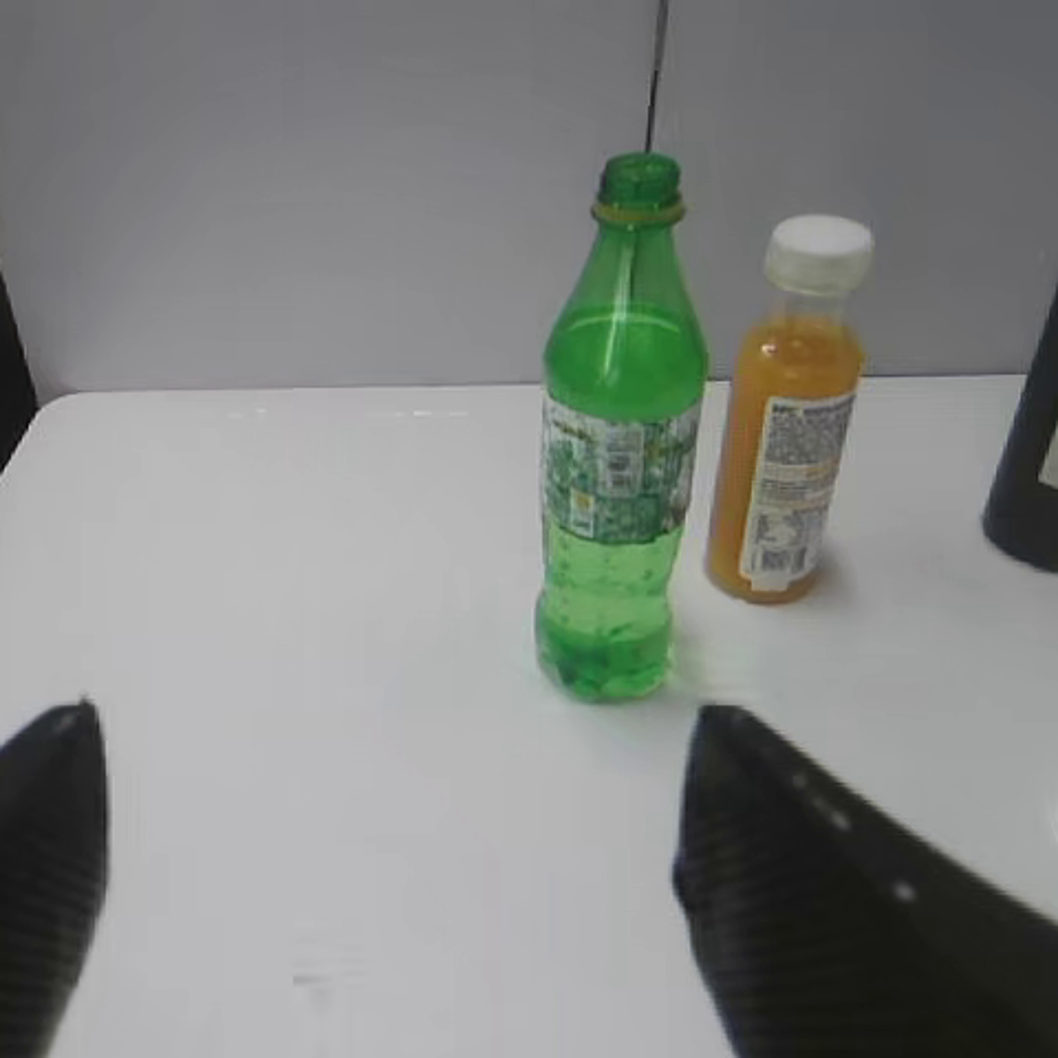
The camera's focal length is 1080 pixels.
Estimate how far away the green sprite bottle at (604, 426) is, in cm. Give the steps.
Real size ≈ 5.5 cm
Opposite edges: (545, 424), (695, 430)
Size in pixels = √((695 - 545)² + (430 - 424)²) = 150 px
Depth = focal length · real size / size in pixels = 1080 · 5.5 / 150 = 39.6 cm
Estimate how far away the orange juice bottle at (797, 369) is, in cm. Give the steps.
Real size ≈ 18.1 cm
Opposite edges: (747, 598), (832, 217)
Size in pixels = √((832 - 747)² + (598 - 217)²) = 390 px
Depth = focal length · real size / size in pixels = 1080 · 18.1 / 390 = 50.1 cm
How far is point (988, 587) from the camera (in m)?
0.53
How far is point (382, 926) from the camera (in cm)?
41.1
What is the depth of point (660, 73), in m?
0.58
